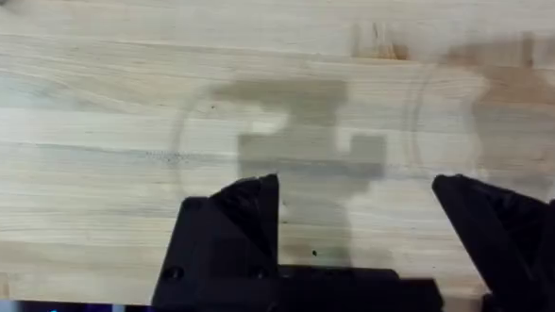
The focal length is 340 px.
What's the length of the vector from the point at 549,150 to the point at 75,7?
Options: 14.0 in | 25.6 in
25.6 in

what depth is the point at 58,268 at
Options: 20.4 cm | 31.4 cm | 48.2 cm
48.2 cm

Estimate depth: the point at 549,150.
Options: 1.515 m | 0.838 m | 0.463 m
0.463 m

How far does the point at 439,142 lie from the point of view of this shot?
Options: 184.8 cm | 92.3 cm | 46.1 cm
46.1 cm

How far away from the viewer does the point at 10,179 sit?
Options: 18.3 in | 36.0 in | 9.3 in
18.3 in

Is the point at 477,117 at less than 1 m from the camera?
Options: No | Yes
Yes

